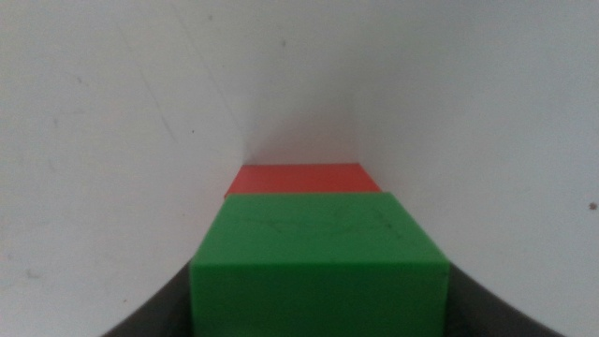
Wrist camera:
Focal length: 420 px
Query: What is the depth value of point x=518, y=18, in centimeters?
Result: 16.5 centimeters from the camera.
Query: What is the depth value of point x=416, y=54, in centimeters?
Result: 16.7 centimeters from the camera.
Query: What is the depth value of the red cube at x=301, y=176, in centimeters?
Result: 16.4 centimeters from the camera.
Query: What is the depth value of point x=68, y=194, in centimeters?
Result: 17.5 centimeters from the camera.
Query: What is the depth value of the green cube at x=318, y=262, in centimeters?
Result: 9.2 centimeters from the camera.
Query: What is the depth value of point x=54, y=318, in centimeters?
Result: 18.5 centimeters from the camera.
